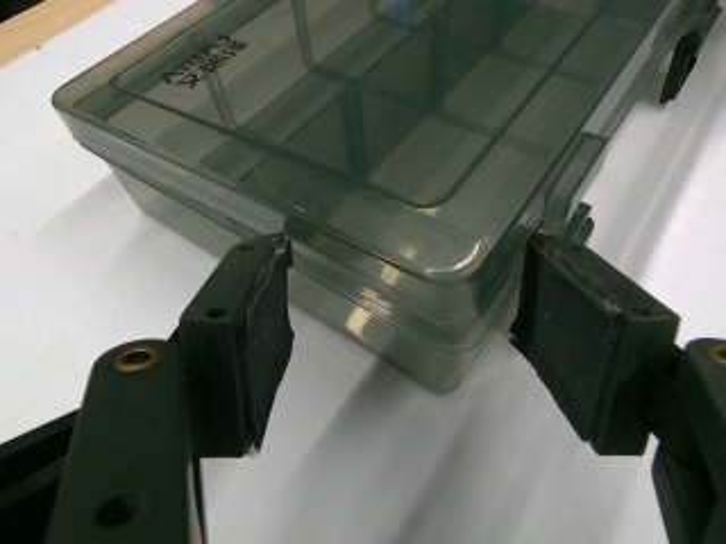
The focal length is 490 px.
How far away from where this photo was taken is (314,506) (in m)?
0.11

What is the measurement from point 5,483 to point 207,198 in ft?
0.21

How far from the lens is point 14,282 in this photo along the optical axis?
0.529 ft

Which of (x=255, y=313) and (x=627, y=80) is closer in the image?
(x=255, y=313)

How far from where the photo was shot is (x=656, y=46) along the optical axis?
5.31 inches

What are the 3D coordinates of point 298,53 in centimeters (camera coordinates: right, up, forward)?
(-2.6, 8.9, 20.0)

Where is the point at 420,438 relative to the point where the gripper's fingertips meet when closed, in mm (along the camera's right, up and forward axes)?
(2, -39, 8)

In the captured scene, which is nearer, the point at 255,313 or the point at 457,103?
the point at 255,313

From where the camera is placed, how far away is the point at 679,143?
0.17 meters

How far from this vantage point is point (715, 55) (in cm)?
19.7

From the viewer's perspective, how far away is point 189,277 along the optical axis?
155 millimetres

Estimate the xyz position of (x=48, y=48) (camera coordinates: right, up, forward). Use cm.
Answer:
(-15.9, 11.3, 25.0)

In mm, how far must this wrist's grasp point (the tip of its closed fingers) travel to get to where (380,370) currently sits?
32

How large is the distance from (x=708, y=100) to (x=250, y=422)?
0.662 feet

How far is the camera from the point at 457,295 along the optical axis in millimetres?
80

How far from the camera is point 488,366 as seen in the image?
0.421 feet

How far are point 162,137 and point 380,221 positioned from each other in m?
0.06

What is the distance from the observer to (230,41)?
17.4cm

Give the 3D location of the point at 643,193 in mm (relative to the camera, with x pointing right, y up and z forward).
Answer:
(91, 25, 158)

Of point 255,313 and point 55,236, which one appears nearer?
point 255,313

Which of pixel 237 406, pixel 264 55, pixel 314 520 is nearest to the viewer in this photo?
pixel 237 406

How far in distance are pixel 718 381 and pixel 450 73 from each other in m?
0.16

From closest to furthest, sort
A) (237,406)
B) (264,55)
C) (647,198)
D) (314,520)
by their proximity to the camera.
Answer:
1. (237,406)
2. (314,520)
3. (647,198)
4. (264,55)

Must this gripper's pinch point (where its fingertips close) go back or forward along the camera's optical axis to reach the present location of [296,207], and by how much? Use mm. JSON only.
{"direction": "back", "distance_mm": 19}

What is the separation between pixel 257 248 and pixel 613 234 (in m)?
0.11

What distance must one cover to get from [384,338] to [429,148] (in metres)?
0.09

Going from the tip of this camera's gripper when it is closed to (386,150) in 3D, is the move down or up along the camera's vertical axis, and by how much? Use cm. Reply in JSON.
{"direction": "up", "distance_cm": 4.4}
